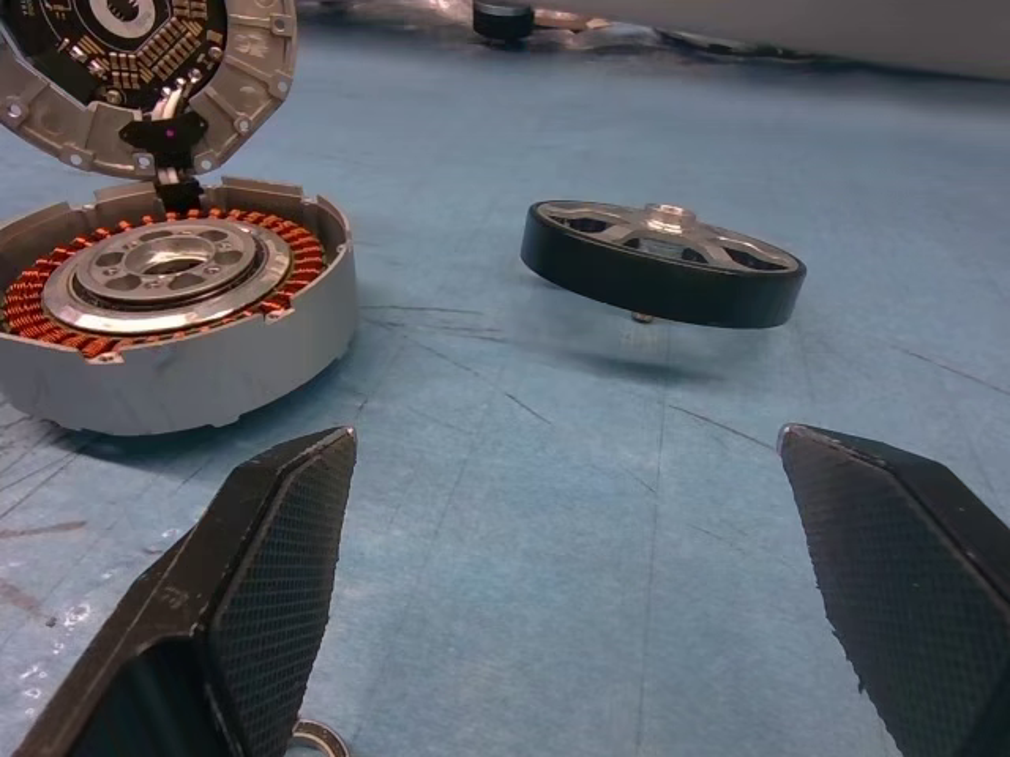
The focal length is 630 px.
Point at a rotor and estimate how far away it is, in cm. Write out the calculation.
Location: (663, 261)
Edge pixels: (520, 251), (803, 276)
Apparent span = √((803 - 520)² + (276 - 251)²) = 284 px
True span ≈ 8.9 cm
Distance from the camera = focal length × true span / apparent span = 630 × 8.9 / 284 = 19.7 cm
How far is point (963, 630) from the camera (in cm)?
6.2
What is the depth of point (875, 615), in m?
0.076
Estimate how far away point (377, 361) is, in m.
0.197
